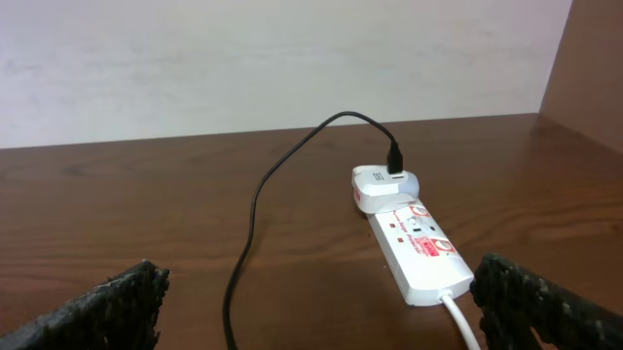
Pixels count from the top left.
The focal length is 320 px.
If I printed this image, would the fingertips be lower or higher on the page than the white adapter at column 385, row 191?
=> The fingertips are lower in the image.
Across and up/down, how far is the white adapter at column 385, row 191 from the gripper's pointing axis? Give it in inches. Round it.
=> It's 3 inches to the right and 3 inches down.
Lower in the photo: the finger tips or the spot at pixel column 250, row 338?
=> The spot at pixel column 250, row 338 is lower in the photo.
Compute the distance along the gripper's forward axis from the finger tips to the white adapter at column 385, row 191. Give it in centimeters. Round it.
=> It's 23 centimeters.
